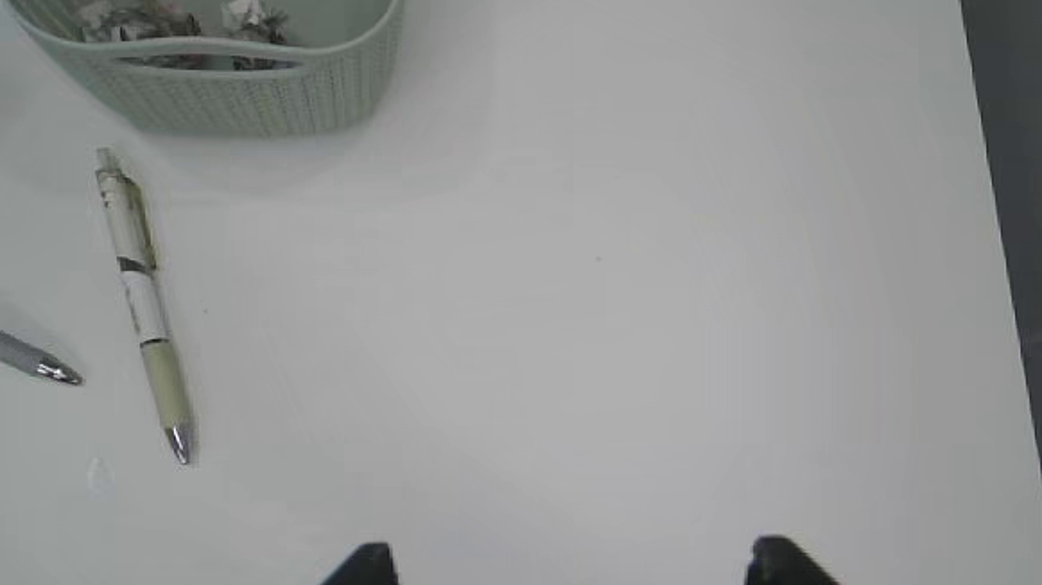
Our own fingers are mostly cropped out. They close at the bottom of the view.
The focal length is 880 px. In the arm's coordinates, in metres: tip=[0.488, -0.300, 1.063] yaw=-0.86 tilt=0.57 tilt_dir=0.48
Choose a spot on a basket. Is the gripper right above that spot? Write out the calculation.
Basket: at (352, 60)
Going straight down, the gripper lands at: (467, 514)
Gap right in the image ≈ -0.050 m
Gap up in the image ≈ 0.182 m
Image right, in the arm's axes = (cos(yaw), sin(yaw)) = (cos(-0.86), sin(-0.86)) = (0.652, -0.758)
Image up, in the arm's axes = (-sin(yaw), cos(yaw)) = (0.758, 0.652)
Move = gap right * image right + gap up * image up = -0.050 * (0.652, -0.758) + 0.182 * (0.758, 0.652) = (0.105, 0.157) m
New position = tip + move = (0.488, -0.300) + (0.105, 0.157) = (0.593, -0.143) m
Length of the move = sqrt(0.105^2 + 0.157^2) = 0.189 m
Lined up (within 0.02 m)? 0.189 >= 0.02, so no
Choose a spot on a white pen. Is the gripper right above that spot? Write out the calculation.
White pen: at (121, 194)
Going straight down, the gripper lands at: (467, 514)
Gap right in the image ≈ -0.155 m
Gap up in the image ≈ 0.144 m
Image right, in the arm's axes = (cos(yaw), sin(yaw)) = (cos(-0.86), sin(-0.86)) = (0.652, -0.758)
Image up, in the arm's axes = (-sin(yaw), cos(yaw)) = (0.758, 0.652)
Move = gap right * image right + gap up * image up = -0.155 * (0.652, -0.758) + 0.144 * (0.758, 0.652) = (0.008, 0.211) m
New position = tip + move = (0.488, -0.300) + (0.008, 0.211) = (0.496, -0.089) m
Length of the move = sqrt(0.008^2 + 0.211^2) = 0.211 m
Lined up (within 0.02 m)? 0.211 >= 0.02, so no
